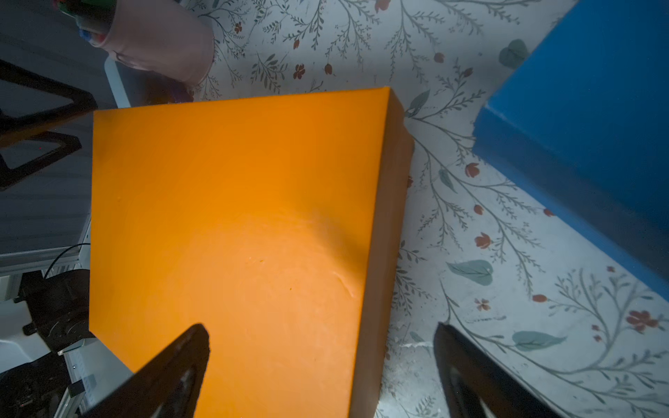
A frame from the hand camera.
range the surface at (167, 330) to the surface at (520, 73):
28.5 cm
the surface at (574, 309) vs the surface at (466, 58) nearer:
the surface at (574, 309)
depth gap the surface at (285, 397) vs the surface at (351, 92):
2.2 cm
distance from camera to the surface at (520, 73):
9.0 cm
